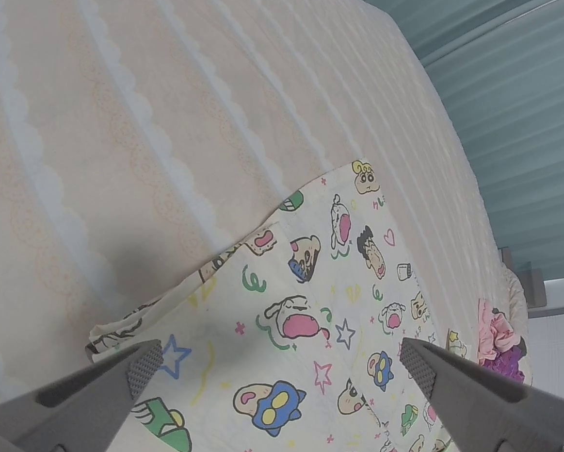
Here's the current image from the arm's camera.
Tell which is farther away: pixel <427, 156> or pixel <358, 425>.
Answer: Pixel <427, 156>
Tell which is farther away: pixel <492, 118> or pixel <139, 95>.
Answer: Pixel <492, 118>
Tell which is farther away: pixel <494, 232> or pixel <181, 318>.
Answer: Pixel <494, 232>
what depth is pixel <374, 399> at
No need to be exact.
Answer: 0.24m
